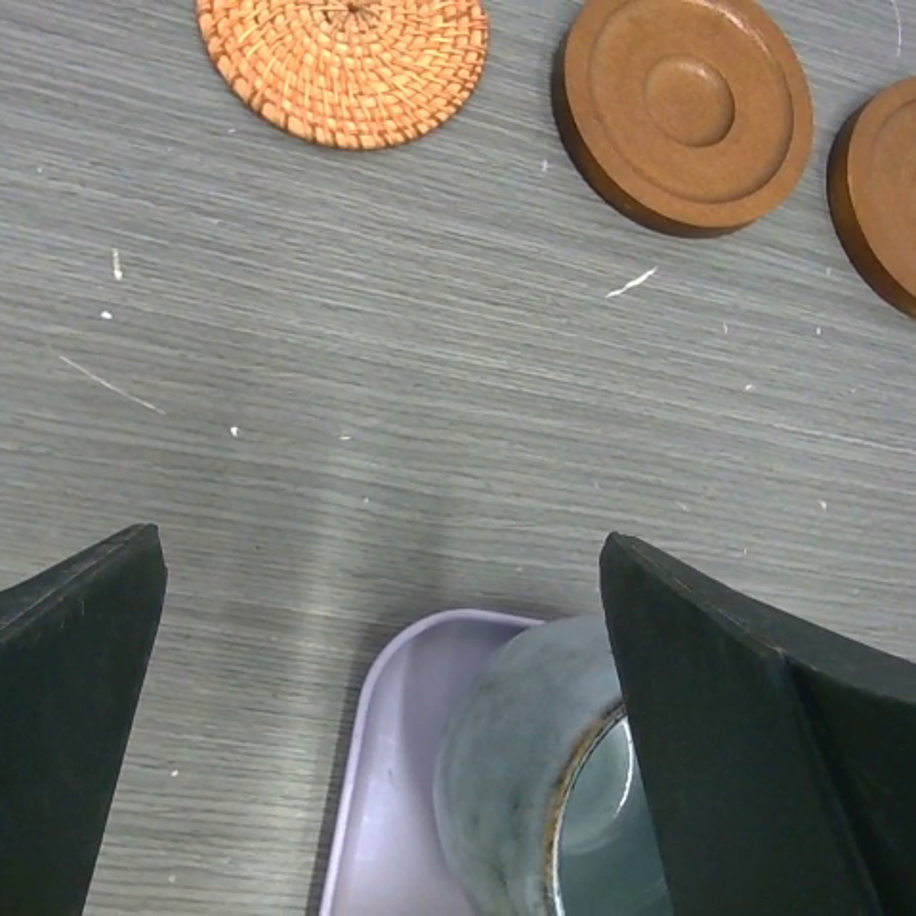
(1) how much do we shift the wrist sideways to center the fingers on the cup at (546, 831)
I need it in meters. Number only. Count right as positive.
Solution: +0.035
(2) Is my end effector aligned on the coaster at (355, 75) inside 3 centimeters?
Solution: yes
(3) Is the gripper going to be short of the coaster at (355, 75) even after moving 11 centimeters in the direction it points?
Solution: yes
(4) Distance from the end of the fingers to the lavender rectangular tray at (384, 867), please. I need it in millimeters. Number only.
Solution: 137
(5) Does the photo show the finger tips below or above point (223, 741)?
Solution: above
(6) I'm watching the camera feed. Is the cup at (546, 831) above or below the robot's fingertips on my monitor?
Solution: below
